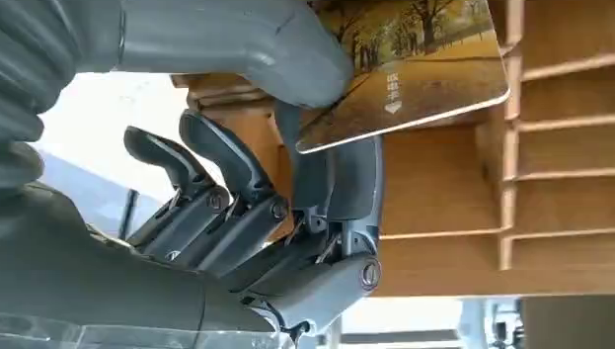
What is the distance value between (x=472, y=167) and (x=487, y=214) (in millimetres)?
21

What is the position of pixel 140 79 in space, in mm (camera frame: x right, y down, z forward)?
(-95, -54, 253)

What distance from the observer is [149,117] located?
300 millimetres

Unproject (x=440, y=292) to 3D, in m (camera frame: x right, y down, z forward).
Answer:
(0.056, 0.049, 0.174)

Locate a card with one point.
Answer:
[413,61]

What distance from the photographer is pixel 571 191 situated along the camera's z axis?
0.148 m

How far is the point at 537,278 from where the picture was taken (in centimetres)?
15.9

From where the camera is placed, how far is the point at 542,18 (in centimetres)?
11.1

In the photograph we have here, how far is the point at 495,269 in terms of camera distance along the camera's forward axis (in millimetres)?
168

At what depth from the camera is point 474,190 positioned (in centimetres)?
16.3

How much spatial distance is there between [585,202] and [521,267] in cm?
3.6

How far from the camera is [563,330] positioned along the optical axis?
180 mm

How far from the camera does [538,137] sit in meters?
0.135
